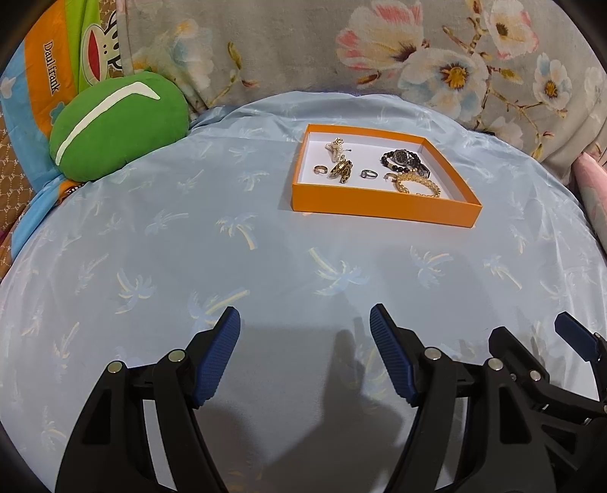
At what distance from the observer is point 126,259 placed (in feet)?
0.582

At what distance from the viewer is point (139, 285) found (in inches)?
6.19

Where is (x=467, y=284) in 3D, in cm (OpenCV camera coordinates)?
(14.2, 3.4, 16.3)

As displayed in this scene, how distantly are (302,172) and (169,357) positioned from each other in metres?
0.259

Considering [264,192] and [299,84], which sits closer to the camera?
[264,192]

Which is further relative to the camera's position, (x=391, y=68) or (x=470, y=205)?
(x=391, y=68)

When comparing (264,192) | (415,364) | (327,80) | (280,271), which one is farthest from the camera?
(327,80)

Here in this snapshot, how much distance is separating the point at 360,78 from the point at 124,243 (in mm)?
512

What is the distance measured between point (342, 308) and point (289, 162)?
8.94 inches

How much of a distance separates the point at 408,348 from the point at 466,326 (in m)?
0.103

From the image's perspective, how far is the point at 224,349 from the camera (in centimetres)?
8.9

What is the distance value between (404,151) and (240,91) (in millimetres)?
390

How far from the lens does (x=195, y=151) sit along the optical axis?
13.38 inches

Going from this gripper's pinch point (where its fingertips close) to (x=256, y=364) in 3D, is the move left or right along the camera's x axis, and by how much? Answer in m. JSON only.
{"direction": "left", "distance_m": 0.028}

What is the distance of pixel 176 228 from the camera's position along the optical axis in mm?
210

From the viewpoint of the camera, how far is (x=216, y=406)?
10.1cm

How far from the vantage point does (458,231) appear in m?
0.214

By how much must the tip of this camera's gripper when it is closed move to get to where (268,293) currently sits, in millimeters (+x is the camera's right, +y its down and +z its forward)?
(-25, -1, 30)

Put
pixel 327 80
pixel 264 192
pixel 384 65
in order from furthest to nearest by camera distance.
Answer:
pixel 327 80
pixel 384 65
pixel 264 192

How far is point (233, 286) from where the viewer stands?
0.537 ft

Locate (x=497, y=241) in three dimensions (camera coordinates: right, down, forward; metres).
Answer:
(0.228, -0.005, 0.203)

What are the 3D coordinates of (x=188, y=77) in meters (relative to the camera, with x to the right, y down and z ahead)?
(-0.274, -0.401, 0.394)

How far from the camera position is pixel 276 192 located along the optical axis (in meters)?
0.256

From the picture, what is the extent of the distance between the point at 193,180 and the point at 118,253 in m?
0.144

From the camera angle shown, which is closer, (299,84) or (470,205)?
(470,205)

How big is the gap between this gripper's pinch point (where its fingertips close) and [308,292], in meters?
0.031

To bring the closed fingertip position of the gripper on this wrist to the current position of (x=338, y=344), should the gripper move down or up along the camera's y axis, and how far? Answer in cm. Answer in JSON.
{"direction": "down", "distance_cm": 2.6}
